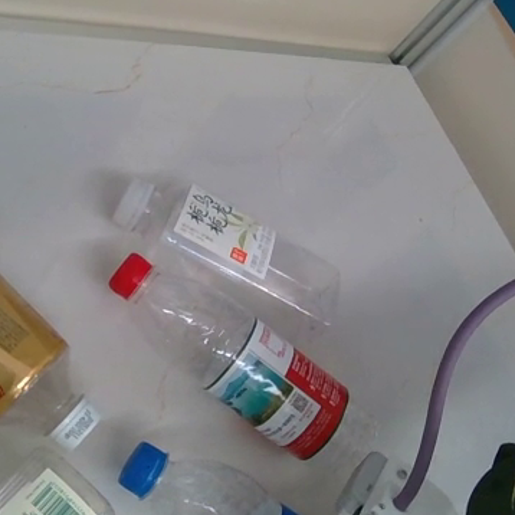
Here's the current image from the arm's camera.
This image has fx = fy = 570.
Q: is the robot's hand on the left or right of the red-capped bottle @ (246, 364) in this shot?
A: left
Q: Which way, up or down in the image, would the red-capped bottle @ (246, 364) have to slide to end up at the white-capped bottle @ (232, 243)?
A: up
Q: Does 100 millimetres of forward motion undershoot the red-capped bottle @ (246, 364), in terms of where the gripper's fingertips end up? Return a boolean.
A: true
